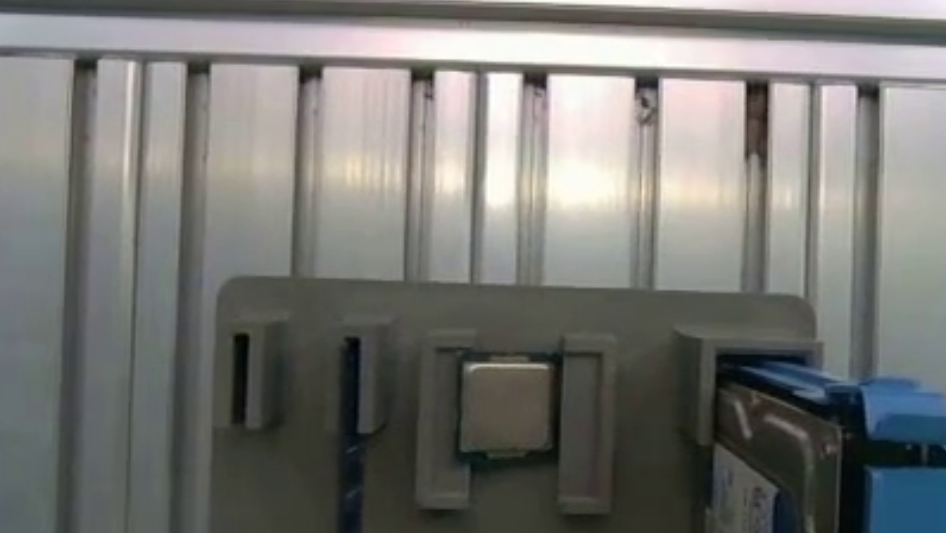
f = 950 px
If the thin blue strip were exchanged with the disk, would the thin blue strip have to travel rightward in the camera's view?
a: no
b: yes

b

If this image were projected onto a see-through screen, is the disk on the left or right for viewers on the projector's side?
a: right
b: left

a

